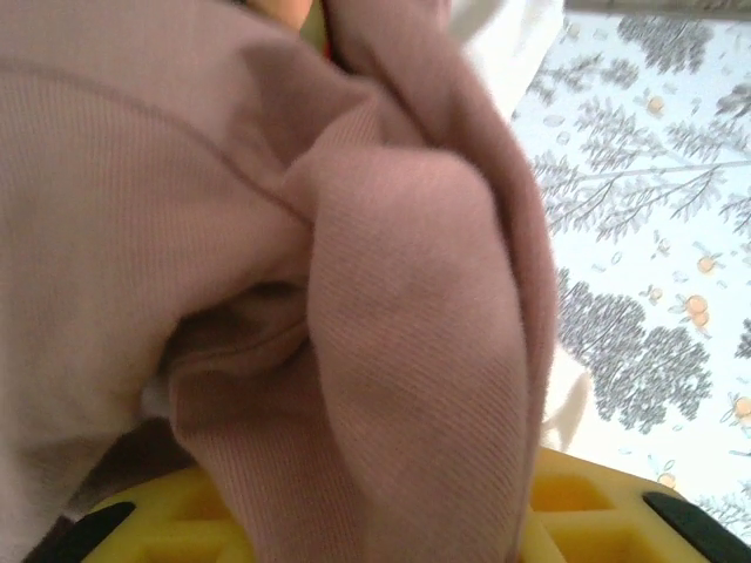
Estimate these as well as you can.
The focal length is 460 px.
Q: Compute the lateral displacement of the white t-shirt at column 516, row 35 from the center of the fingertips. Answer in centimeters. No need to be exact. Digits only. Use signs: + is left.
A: -4
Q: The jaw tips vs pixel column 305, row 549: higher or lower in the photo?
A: Higher
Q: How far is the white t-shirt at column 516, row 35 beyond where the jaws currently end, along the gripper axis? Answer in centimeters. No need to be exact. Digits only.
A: 8
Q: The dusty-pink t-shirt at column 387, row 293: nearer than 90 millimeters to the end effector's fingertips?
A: Yes
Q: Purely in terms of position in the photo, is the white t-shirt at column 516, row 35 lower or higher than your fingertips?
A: Higher
